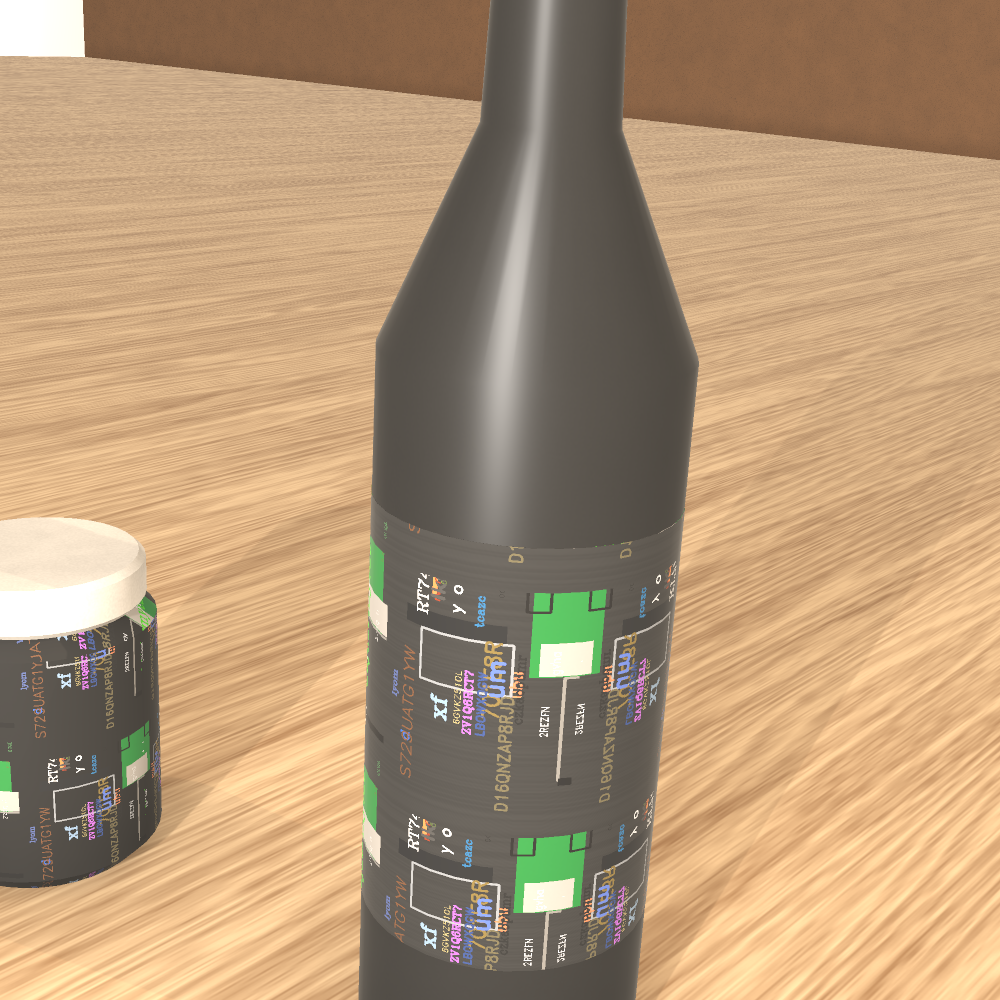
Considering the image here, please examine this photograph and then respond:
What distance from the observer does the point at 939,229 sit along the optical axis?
2004 mm

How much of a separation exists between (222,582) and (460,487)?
0.383 metres

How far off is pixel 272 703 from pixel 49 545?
14.6 centimetres

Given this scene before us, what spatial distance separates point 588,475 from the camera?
316mm

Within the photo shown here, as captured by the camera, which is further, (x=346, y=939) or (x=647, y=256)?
(x=346, y=939)

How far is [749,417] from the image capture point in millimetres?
1010

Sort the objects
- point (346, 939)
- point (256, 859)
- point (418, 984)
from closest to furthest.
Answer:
point (418, 984)
point (346, 939)
point (256, 859)

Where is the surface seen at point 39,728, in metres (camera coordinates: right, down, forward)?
(-0.133, 0.066, 0.421)

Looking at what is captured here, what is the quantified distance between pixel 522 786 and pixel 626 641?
4.2cm

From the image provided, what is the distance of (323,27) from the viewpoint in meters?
4.390

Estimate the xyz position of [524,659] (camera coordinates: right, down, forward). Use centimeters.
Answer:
(0.5, 3.6, 32.8)

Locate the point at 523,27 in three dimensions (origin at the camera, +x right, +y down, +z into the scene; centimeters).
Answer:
(0.5, -10.0, 30.8)

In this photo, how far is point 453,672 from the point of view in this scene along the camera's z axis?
332 mm

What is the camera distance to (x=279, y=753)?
53.1 cm

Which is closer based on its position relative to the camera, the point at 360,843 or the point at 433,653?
the point at 433,653

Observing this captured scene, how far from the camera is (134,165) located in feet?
7.241

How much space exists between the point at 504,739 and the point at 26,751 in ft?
0.541

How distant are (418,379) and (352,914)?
0.196 m

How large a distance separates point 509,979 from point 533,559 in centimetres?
11.0

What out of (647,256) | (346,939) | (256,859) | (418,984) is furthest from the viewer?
(256,859)

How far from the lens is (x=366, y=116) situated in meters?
3.336

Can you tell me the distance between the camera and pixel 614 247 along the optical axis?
314 mm
